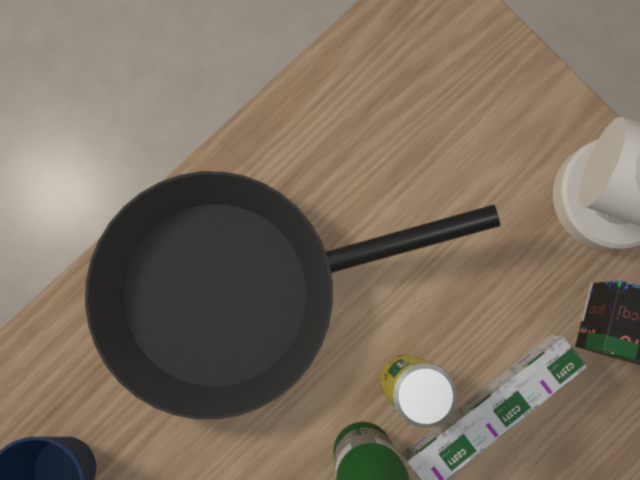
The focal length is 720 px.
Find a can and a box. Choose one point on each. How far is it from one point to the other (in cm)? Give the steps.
Can: at (418, 390), depth ≈ 59.6 cm
Box: at (494, 409), depth ≈ 68.2 cm
Difference across the image ≈ 9.2 cm
Depth difference = 68.2 − 59.6 = 8.6 cm
Total distance = √(difference across the image² + depth difference²) = √(9.2² + 8.6²) = 12.6 cm
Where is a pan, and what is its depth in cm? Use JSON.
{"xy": [224, 291], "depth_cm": 73.3}
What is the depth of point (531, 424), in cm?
72.5
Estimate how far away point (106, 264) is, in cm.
70.9
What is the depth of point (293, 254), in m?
0.74
